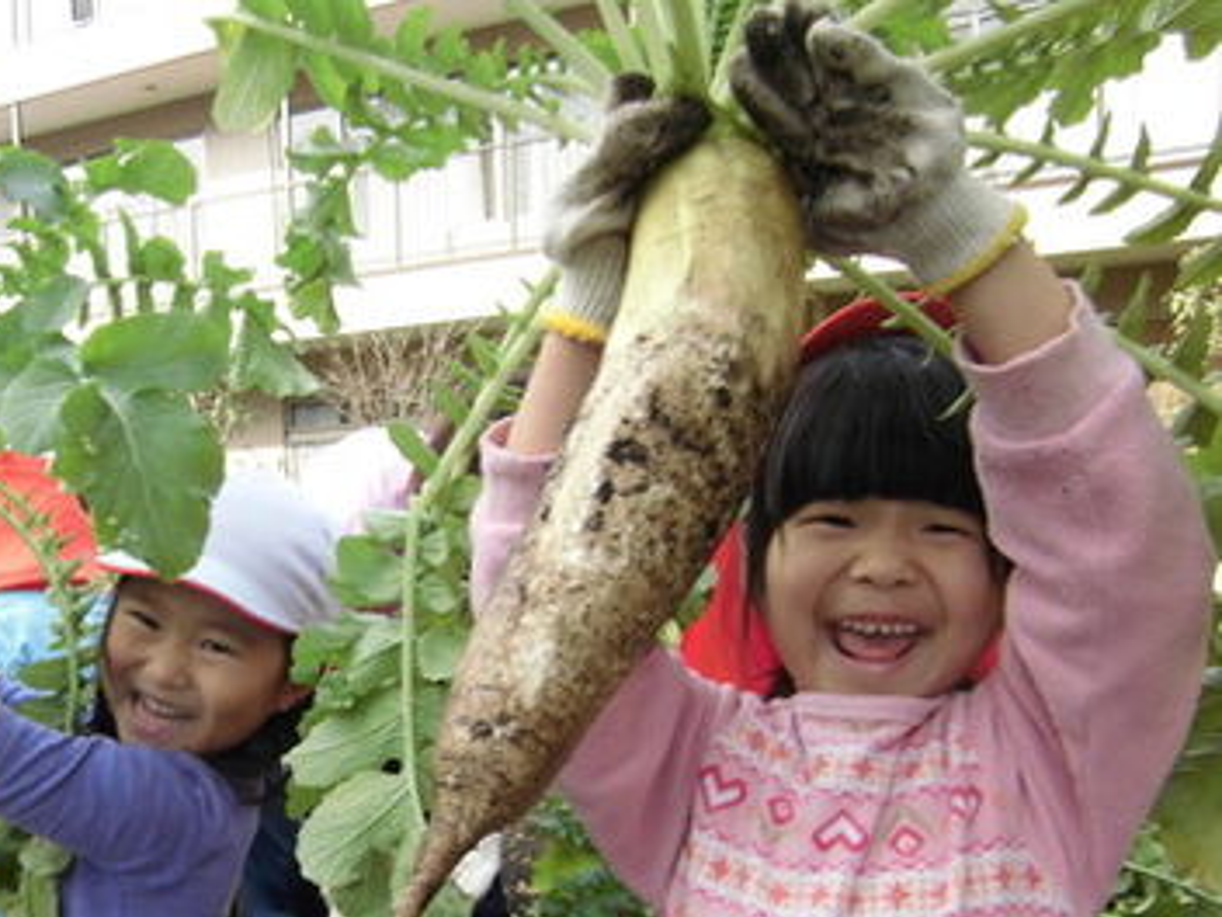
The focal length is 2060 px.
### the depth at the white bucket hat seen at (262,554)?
Around 1.605 m.

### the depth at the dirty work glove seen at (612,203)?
Around 1.209 m.

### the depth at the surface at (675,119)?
Around 1.184 m.

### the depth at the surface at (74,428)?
Around 1.190 m.

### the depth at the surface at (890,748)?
Around 1.308 m.

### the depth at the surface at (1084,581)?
Around 1.216 m.

